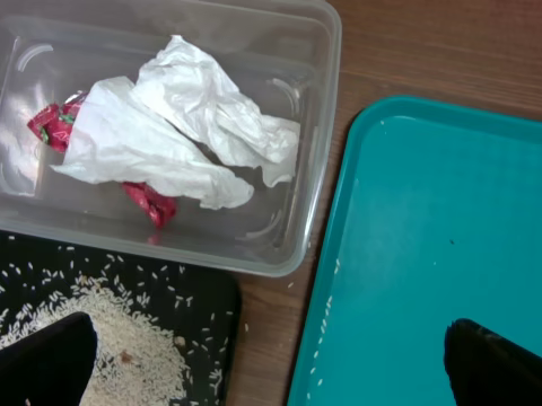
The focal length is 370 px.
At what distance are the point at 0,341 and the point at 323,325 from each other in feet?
0.972

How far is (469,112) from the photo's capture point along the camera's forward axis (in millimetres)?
321

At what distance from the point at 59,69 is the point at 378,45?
1.004 ft

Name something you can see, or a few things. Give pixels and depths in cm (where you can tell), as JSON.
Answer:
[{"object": "clear tub", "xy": [318, 169]}, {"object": "crumpled napkin", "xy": [169, 129], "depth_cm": 31.0}]

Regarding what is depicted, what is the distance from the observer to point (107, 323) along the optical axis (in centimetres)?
33.1

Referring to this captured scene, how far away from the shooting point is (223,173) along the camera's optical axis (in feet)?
0.999

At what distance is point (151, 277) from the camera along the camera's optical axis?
1.095ft

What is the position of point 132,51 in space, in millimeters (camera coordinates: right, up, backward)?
(-132, 144, -348)

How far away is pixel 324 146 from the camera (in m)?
0.237

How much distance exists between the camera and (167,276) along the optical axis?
333 mm

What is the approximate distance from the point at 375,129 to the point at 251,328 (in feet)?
0.701

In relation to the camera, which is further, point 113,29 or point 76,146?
point 113,29

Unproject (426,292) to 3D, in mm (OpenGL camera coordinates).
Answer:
(137, -79, -322)

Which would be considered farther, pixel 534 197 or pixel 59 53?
pixel 59 53

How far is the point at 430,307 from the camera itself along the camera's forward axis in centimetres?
32.1

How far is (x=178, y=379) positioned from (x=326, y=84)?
0.277 m

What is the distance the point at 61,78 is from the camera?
35.1cm
